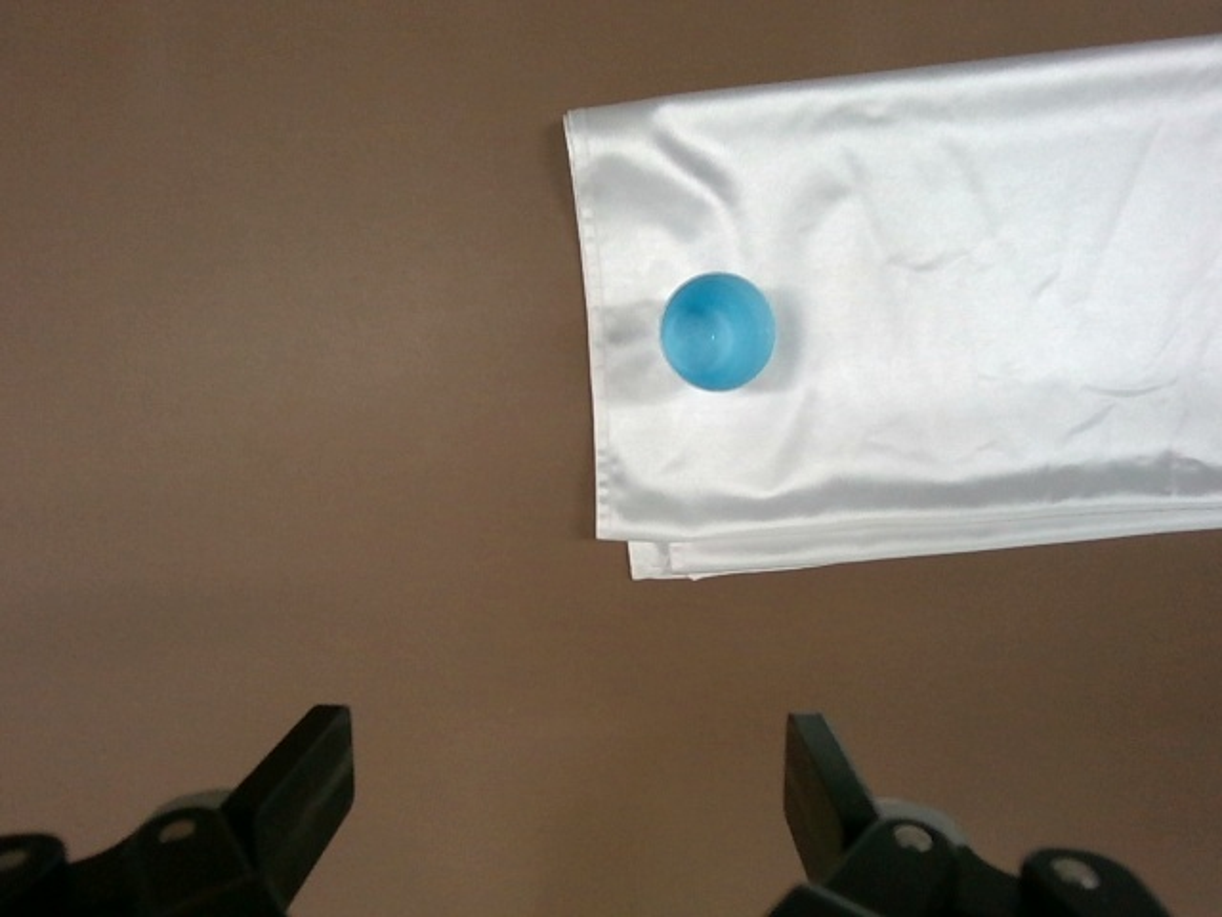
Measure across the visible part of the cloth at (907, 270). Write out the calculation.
Real size ≈ 35.1 cm
Endpoints: (889, 73), (934, 550)
Apparent size = √((934 − 889)² + (550 − 73)²) = 479 px
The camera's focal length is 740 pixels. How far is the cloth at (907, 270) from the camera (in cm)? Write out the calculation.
Depth = focal length × real size ÷ apparent size = 740 × 35.1 ÷ 479 = 54.2 cm
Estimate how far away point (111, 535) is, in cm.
58.8
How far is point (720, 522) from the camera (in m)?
0.565
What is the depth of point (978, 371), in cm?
55.1
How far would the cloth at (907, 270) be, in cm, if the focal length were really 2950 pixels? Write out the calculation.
Depth = focal length × real size ÷ apparent size = 2950 × 35.1 ÷ 479 = 216.2 cm
